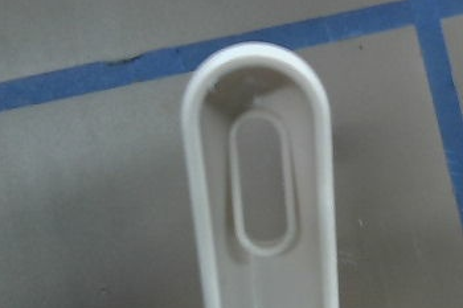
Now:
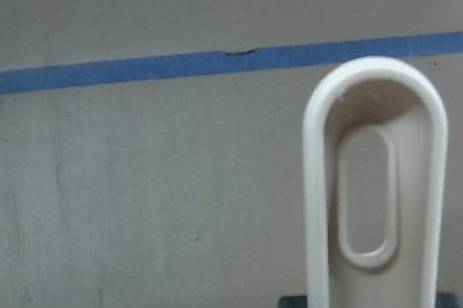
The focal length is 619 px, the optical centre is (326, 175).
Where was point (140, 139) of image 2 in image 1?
[19, 181]
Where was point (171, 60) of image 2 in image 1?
[41, 80]
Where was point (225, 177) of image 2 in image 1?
[125, 214]
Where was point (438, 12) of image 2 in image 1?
out of view
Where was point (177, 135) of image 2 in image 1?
[62, 171]
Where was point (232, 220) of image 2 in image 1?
[139, 262]
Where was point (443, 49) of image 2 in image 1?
[369, 28]
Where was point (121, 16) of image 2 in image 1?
out of view
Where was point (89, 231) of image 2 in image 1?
out of view
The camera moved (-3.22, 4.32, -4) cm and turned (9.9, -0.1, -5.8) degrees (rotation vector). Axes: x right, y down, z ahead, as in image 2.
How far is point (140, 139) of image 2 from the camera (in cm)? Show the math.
Match in image 1: (19, 181)
Lens distortion: small
Corrected for the turn = (19, 181) rotated by (-9.9, 0.1, 5.8) degrees = (12, 257)
Disparity in x = 12 - 140 = -128 px
Pixels from centre = 12 - 326 = -314 px
Depth = (focal length * move right - pixels from centre * move ahead) / disparity = (619 * (-3.22) - (-314) * (-4)) / (-128) = (-1993.18 - 1256) / (-128) = -3249.18 / (-128) = 25.4 cm
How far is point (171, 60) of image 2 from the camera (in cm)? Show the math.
Match in image 1: (41, 80)
Lens distortion: small
Corrected for the turn = (41, 80) rotated by (-9.9, 0.1, 5.8) degrees = (52, 160)
Disparity in x = 52 - 171 = -119 px
Pixels from centre = 52 - 326 = -274 px
Depth = (focal length * move right - pixels from centre * move ahead) / disparity = (619 * (-3.22) - (-274) * (-4)) / (-119) = (-1993.18 - 1096) / (-119) = -3089.18 / (-119) = 26.0 cm
